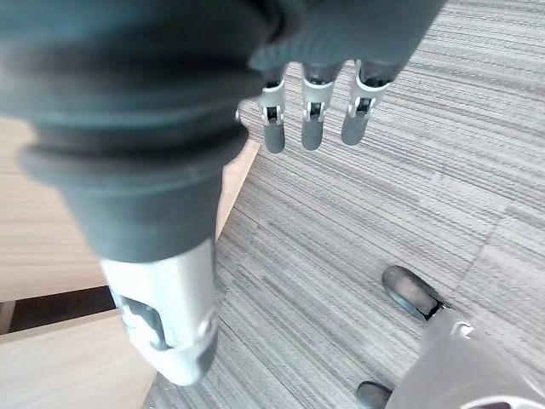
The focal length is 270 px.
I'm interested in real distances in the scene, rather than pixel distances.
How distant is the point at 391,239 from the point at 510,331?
24.5cm

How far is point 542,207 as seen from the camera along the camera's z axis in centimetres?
45.0

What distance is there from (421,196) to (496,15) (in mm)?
357

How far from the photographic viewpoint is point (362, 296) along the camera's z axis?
58.6 cm

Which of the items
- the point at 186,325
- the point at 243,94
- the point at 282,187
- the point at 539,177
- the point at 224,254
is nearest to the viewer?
the point at 243,94

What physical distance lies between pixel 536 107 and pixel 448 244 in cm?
27.6

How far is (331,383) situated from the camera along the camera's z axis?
605 millimetres

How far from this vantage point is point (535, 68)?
459 mm

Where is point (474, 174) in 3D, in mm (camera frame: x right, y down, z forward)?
(399, -80, 500)

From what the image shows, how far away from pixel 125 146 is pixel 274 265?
664 millimetres

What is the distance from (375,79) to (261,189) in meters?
0.62

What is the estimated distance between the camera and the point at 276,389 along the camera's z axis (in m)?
0.67

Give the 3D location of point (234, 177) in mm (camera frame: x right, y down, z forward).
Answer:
(-68, -109, 731)

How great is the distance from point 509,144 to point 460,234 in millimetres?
179

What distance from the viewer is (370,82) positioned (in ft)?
0.41

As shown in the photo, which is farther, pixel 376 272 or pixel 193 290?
pixel 376 272

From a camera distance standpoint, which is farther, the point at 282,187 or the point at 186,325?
the point at 282,187

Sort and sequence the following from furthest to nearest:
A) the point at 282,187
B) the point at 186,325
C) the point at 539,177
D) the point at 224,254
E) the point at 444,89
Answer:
the point at 224,254
the point at 282,187
the point at 444,89
the point at 539,177
the point at 186,325

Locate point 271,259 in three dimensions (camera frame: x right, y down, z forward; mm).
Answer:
(30, 110, 705)

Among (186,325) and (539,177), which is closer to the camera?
(186,325)

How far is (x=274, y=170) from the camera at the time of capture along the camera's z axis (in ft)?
2.36

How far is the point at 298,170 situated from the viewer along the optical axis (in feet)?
2.24

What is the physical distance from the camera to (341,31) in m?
0.07
